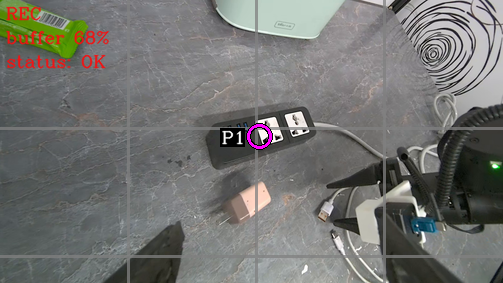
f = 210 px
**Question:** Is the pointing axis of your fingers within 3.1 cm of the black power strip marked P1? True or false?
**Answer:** False.

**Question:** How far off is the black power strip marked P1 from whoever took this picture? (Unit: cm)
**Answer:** 28.5 cm.

